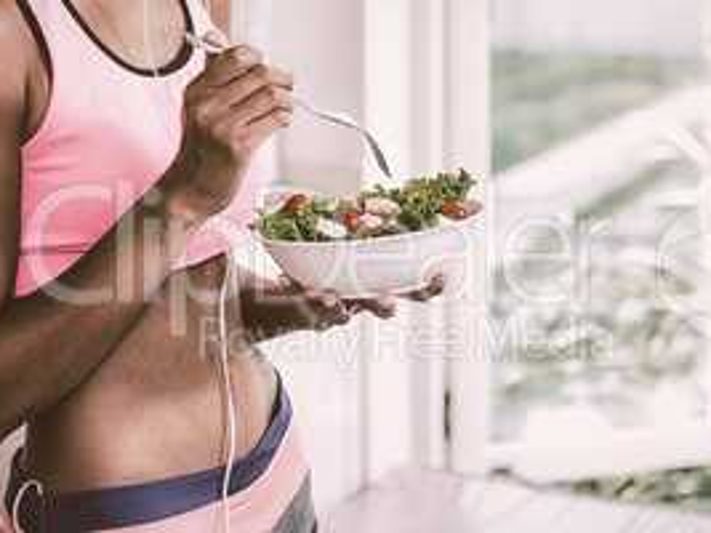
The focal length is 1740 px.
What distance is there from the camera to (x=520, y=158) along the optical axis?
312 cm

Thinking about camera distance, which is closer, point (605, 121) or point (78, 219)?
point (78, 219)

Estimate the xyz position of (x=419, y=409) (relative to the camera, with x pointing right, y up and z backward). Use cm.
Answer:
(12, -27, -323)

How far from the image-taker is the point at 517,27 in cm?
302

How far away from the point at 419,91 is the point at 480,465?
715mm

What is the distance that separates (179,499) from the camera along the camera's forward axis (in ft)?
4.35

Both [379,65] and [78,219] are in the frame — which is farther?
[379,65]

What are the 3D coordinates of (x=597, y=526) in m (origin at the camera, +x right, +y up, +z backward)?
(0.43, -0.46, -3.05)

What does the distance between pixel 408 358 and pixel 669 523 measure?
0.55 meters

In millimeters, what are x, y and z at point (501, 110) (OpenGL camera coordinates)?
(261, 278, -3095)

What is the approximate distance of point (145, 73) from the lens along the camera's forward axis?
1276mm

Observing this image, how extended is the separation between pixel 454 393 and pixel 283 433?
1.80m

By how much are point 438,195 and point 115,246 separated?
1.33 feet

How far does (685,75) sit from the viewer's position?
311cm

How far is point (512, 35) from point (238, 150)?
1938 mm

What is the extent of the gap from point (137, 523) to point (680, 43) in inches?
79.2

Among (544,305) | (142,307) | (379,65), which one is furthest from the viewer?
(544,305)

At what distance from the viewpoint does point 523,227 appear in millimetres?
3157

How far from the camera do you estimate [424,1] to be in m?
2.97

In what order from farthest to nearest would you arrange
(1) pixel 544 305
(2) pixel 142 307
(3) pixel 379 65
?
1. (1) pixel 544 305
2. (3) pixel 379 65
3. (2) pixel 142 307

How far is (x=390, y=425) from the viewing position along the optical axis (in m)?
3.18

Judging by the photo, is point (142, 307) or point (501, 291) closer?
point (142, 307)

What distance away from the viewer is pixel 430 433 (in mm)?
3232
